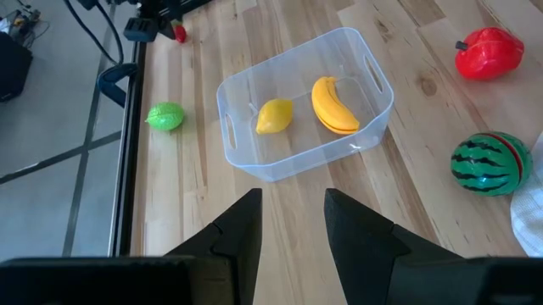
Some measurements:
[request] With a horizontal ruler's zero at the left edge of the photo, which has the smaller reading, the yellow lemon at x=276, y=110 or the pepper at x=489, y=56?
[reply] The yellow lemon
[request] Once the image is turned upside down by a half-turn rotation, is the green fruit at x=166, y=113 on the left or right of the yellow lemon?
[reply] Right
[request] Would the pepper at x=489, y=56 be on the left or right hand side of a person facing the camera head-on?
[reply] Left
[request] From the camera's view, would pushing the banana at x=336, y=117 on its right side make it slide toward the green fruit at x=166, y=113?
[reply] Yes
